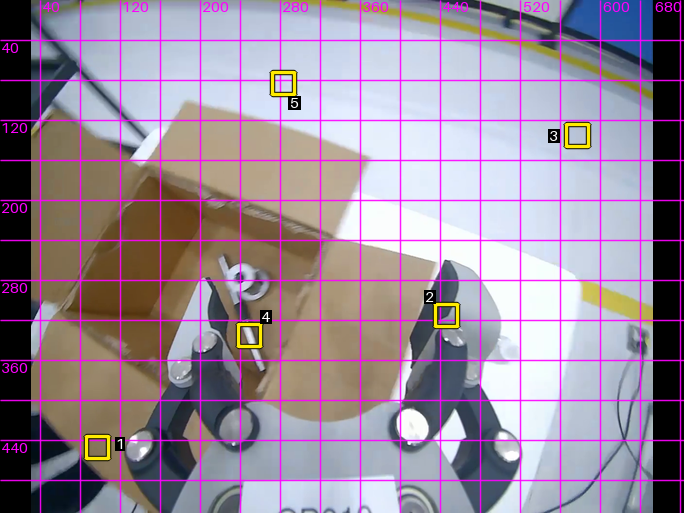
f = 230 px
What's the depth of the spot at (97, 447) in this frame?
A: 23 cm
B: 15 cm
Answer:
A
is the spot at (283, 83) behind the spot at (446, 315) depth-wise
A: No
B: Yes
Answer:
B
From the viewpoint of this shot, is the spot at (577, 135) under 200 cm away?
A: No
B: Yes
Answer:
B
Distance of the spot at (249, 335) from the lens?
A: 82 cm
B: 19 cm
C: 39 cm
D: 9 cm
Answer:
C
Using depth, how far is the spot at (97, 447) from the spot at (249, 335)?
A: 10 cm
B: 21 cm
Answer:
B
